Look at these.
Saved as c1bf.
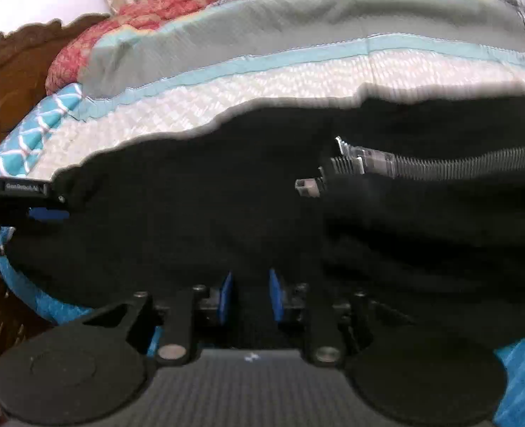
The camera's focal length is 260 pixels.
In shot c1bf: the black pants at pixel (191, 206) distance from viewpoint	23 cm
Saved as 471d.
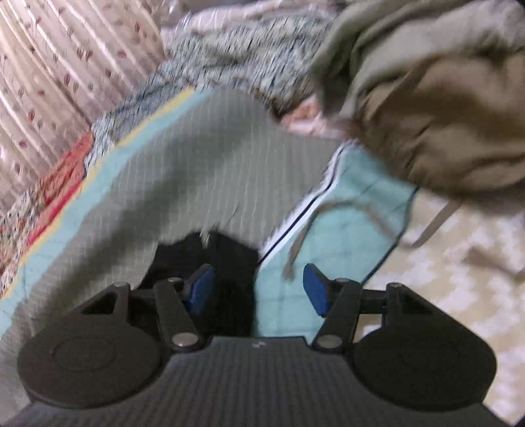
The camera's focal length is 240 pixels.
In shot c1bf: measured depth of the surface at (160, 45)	65 cm
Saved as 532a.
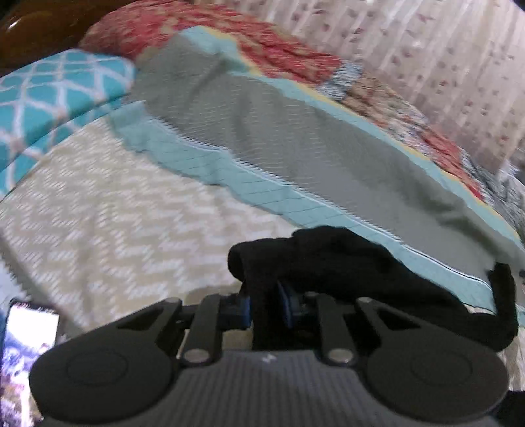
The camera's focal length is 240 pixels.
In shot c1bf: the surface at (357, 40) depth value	44 cm
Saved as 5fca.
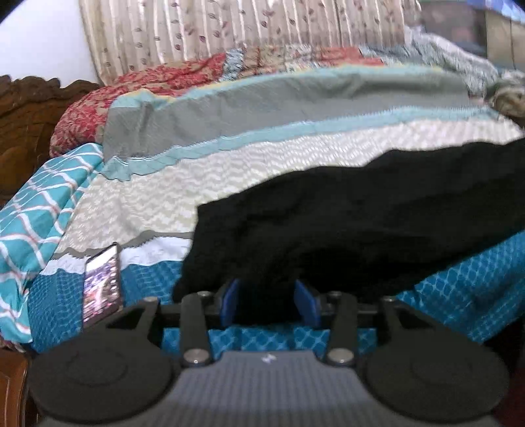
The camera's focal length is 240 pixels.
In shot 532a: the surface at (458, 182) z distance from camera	52 cm
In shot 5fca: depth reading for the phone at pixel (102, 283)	28 cm
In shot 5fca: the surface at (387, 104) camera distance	57 cm
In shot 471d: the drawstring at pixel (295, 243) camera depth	20 cm
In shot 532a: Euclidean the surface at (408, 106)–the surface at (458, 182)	41 cm
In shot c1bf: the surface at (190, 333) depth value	7 cm
